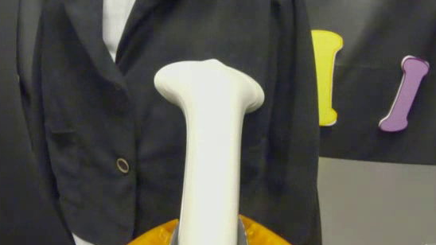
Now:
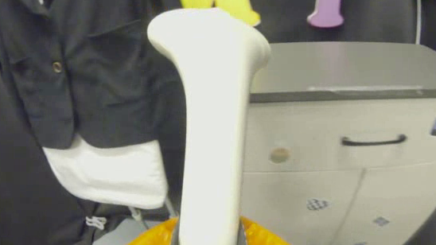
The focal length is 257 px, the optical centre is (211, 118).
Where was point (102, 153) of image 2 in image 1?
hidden
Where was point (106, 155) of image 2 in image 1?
out of view
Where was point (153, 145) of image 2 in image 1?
out of view
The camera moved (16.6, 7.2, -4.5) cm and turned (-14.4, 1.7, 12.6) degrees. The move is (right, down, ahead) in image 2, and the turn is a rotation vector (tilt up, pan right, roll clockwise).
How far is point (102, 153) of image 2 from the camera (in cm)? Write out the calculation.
Same point in image 1: hidden, so can't triangulate
Estimated depth ≈ 43.5 cm
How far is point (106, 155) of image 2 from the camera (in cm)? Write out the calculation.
Same point in image 1: out of view, so can't triangulate
Estimated depth ≈ 43.5 cm
